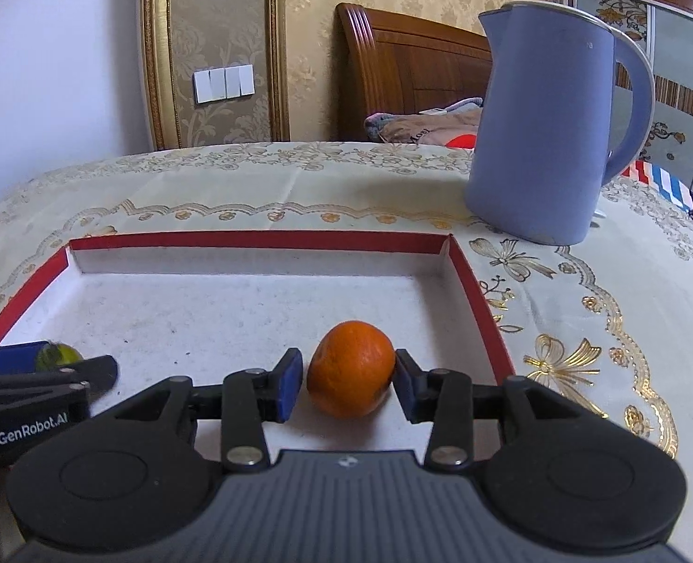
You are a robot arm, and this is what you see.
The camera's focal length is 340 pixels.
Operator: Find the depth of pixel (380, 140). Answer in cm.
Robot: 102.1
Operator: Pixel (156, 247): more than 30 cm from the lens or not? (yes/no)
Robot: No.
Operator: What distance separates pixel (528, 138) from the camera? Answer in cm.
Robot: 26.8
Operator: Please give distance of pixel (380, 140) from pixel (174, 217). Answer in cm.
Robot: 83.1
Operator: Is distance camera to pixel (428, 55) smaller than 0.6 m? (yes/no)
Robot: No.
